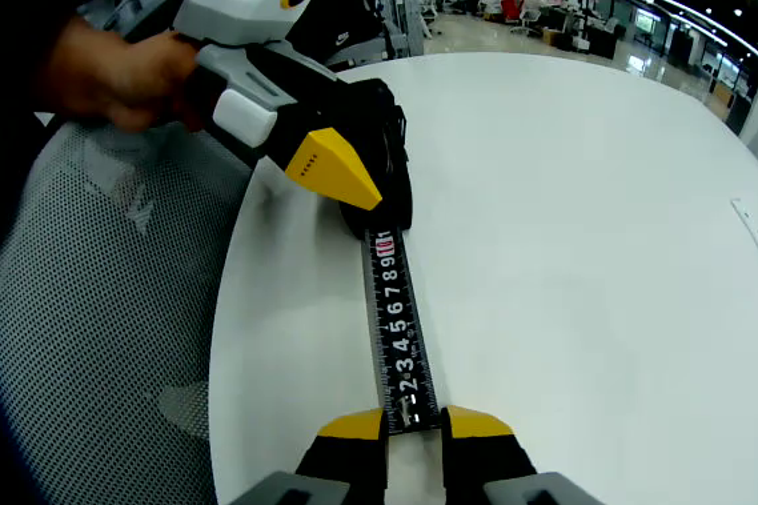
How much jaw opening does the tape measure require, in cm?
2.3

